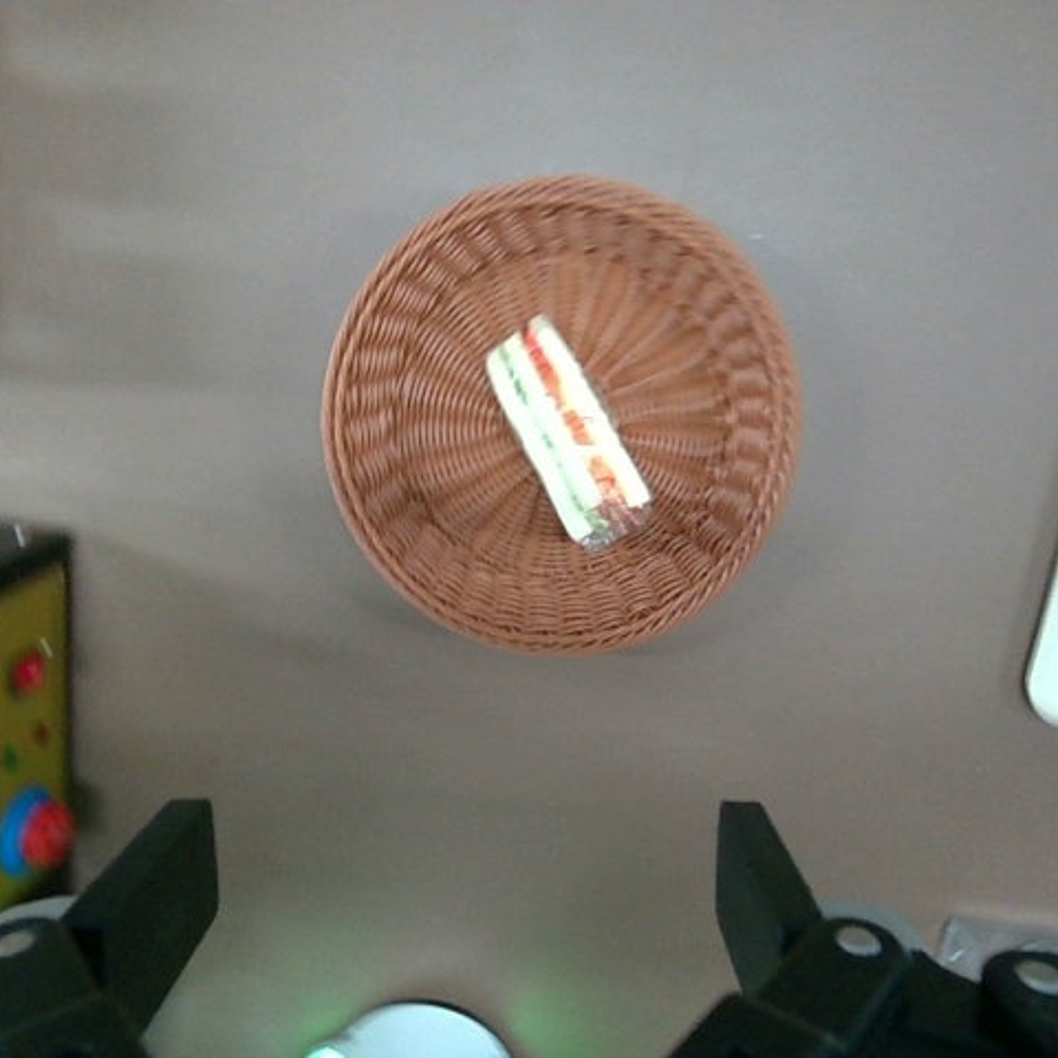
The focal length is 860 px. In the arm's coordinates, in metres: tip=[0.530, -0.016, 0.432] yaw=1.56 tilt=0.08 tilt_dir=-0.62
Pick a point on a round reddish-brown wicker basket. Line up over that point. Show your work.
Round reddish-brown wicker basket: at (666, 314)
Spot straight below the gripper: (544, 470)
Error right in the image ~ 0.080 m
Error up in the image ~ 0.103 m
Image right, in the arm's axes = (cos(yaw), sin(yaw)) = (cos(1.56), sin(1.56)) = (0.011, 1.000)
Image up, in the arm's axes = (-sin(yaw), cos(yaw)) = (-1.000, 0.011)
Move = error right * image right + error up * image up = 0.080 * (0.011, 1.000) + 0.103 * (-1.000, 0.011) = (-0.102, 0.081) m
New position = tip + move = (0.530, -0.016) + (-0.102, 0.081) = (0.428, 0.065) m
Distance to move = sqrt((-0.102)**2 + 0.081**2) = 0.130 m
Lined up to begin with (within 0.02 m)? 0.130 >= 0.02, so no
